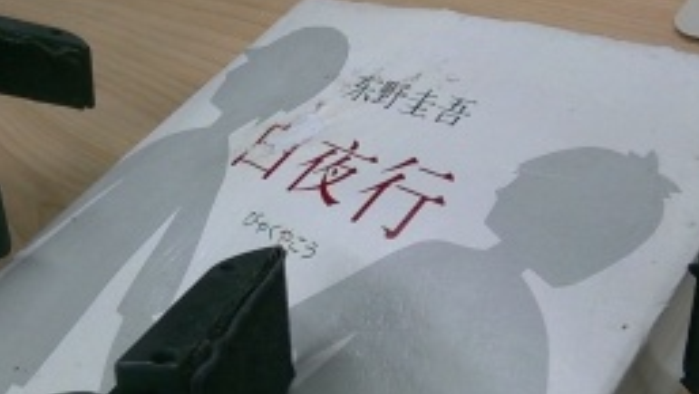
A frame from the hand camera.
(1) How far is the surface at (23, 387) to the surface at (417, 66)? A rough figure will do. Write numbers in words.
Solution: Four inches.
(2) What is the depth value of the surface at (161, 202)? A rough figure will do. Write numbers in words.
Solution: Six inches.
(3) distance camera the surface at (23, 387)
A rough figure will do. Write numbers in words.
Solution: Four inches.
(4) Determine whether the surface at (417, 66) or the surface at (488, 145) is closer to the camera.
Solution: The surface at (488, 145).
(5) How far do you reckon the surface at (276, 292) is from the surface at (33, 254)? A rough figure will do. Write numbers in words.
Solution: Four inches.
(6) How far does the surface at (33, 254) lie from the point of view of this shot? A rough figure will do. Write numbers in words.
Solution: Six inches.
